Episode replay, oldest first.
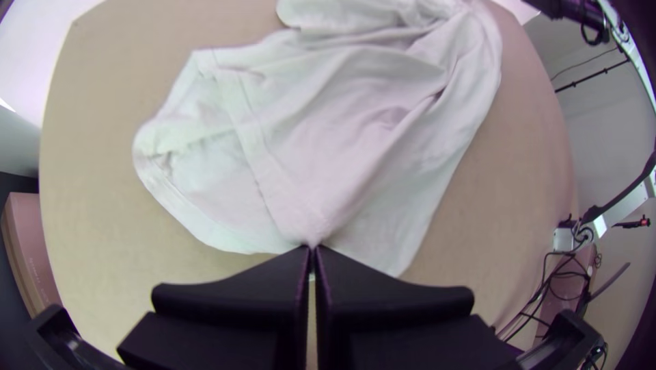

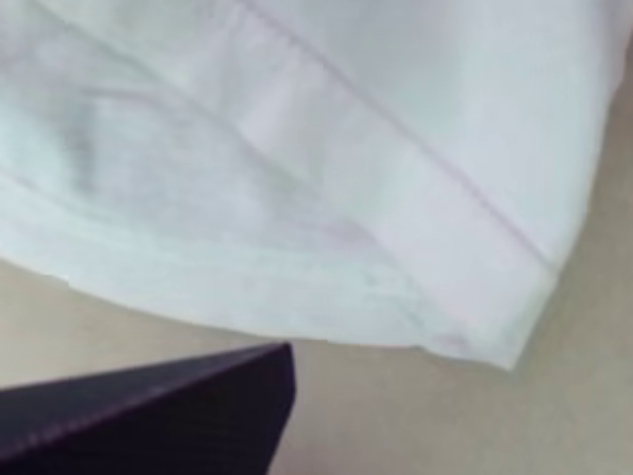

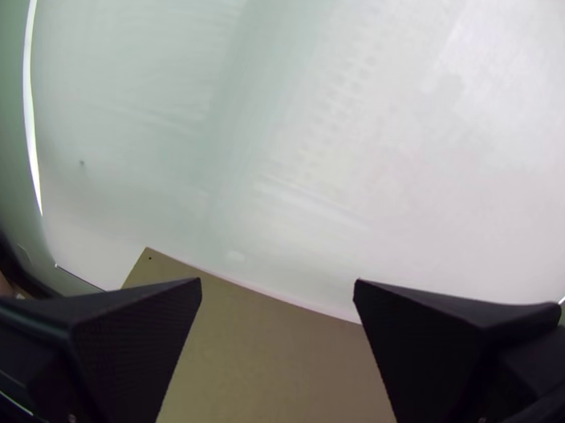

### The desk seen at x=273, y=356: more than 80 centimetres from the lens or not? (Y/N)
N.

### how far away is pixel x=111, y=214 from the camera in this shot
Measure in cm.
The distance between the lens and pixel x=111, y=214 is 56.9 centimetres.

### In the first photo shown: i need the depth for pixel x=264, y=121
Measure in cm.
From the lens, pixel x=264, y=121 is about 21.1 centimetres away.

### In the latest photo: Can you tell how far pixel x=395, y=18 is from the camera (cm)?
Pixel x=395, y=18 has a depth from the camera of 29.7 centimetres.

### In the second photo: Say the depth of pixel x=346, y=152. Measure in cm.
The range from the camera to pixel x=346, y=152 is 13.8 centimetres.

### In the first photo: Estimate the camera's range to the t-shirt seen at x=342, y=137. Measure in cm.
Measured from the camera, the t-shirt seen at x=342, y=137 is 22.6 centimetres away.

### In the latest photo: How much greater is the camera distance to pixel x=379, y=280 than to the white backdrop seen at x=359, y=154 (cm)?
The depth gap between the white backdrop seen at x=359, y=154 and the farther pixel x=379, y=280 is 17.4 centimetres.

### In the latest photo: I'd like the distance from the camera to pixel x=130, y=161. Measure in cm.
The distance from the camera to pixel x=130, y=161 is 47.9 centimetres.

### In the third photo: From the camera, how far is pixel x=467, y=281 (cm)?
The distance from the camera to pixel x=467, y=281 is 59.3 centimetres.

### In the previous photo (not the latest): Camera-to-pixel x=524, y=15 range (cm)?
The depth at pixel x=524, y=15 is 12.6 centimetres.

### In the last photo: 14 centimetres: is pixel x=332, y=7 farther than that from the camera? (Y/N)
Y.

